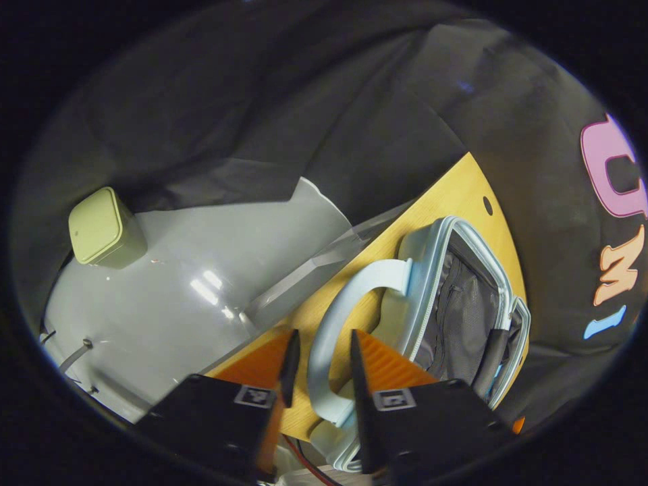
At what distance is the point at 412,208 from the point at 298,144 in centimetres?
52.8

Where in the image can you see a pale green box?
[102,229]

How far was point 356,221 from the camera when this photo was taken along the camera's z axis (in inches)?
40.62

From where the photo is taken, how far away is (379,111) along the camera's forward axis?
1.821ft

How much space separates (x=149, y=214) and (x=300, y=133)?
66.6 centimetres

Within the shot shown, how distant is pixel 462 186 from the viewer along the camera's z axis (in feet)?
1.219

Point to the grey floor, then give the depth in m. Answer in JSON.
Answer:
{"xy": [203, 270], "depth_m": 0.719}

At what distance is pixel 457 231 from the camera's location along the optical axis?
19.3cm

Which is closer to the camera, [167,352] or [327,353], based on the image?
[327,353]

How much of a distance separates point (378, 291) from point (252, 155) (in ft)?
1.957

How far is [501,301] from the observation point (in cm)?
23.2

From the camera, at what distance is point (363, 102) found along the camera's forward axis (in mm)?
540

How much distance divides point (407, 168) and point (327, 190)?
423 mm

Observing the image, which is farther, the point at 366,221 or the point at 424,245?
the point at 366,221

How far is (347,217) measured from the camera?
3.427 feet

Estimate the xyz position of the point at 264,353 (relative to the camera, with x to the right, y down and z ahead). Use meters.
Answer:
(-0.034, 0.068, 0.101)

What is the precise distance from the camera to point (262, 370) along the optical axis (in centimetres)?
8.3

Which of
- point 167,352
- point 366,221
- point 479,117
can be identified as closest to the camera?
point 479,117

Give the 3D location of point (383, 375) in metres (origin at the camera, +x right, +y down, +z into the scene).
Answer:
(0.027, 0.070, 0.080)
